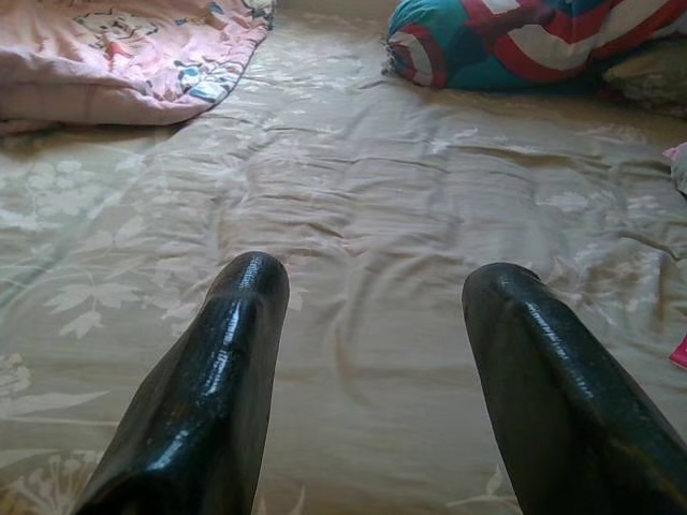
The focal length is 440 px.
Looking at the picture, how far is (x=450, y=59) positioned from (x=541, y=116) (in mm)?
217

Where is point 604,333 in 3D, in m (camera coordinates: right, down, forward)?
(0.260, 0.074, 0.422)

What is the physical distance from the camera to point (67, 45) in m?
0.81

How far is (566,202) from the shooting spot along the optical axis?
624 millimetres

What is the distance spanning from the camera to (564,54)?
0.86 m

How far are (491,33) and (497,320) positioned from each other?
927 mm

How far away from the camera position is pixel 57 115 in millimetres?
585

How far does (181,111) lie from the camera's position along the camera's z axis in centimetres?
67.1

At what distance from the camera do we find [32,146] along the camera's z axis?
1.859ft

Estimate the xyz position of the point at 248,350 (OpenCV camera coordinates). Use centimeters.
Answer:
(-1.5, 1.4, 6.7)

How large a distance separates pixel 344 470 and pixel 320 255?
227 millimetres

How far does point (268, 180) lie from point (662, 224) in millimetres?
561

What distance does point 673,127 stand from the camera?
2.843ft

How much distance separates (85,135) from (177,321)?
39.3 centimetres

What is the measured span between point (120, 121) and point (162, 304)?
0.37 m

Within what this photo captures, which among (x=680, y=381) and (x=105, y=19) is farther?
(x=105, y=19)

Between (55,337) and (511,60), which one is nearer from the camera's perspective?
(55,337)

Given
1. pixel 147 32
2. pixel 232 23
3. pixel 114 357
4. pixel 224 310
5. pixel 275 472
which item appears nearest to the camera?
pixel 224 310

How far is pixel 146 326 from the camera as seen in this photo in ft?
1.22

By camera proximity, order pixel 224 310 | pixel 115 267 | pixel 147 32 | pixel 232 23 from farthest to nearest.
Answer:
pixel 232 23 > pixel 147 32 > pixel 115 267 > pixel 224 310

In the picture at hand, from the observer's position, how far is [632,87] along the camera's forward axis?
88.2cm

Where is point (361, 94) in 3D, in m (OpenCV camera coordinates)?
(0.035, -0.327, 0.856)

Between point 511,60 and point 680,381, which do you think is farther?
point 511,60
